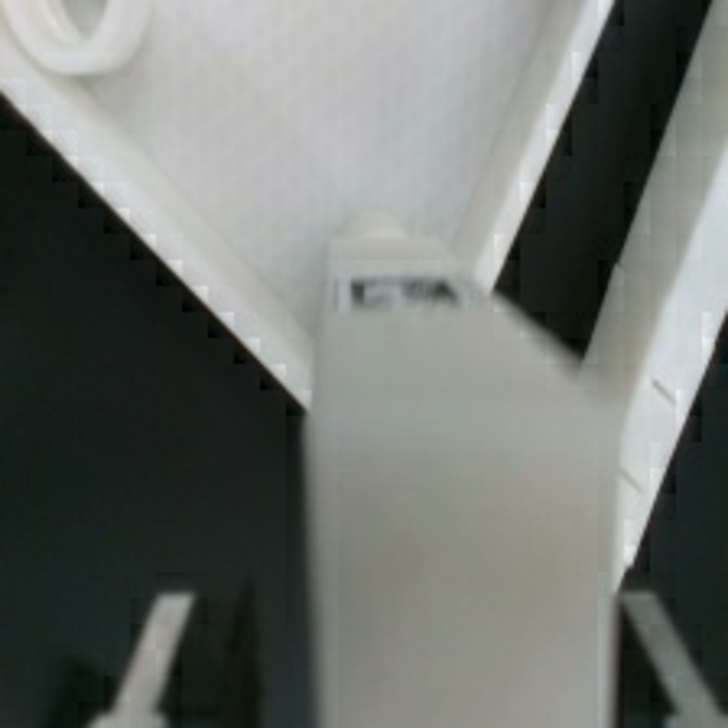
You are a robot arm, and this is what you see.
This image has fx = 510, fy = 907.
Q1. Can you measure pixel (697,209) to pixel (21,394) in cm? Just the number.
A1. 23.0

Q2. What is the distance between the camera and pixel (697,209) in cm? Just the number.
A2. 16.9

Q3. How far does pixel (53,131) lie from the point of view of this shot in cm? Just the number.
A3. 15.1

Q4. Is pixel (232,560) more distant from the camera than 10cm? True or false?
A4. True

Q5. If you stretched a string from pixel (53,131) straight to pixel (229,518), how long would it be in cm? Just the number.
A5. 9.2

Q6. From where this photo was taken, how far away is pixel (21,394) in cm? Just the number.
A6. 17.7

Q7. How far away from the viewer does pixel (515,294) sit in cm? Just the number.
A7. 19.3

